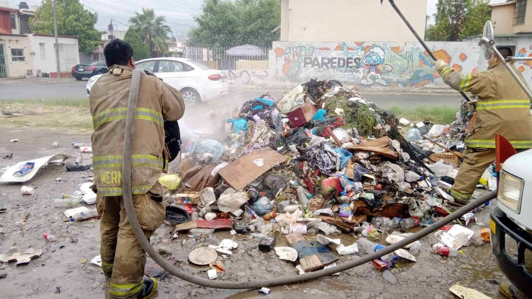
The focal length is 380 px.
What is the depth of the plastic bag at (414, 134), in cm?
739.1
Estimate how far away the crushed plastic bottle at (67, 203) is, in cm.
453.9
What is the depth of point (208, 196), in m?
4.523
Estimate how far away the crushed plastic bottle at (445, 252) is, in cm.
349.8
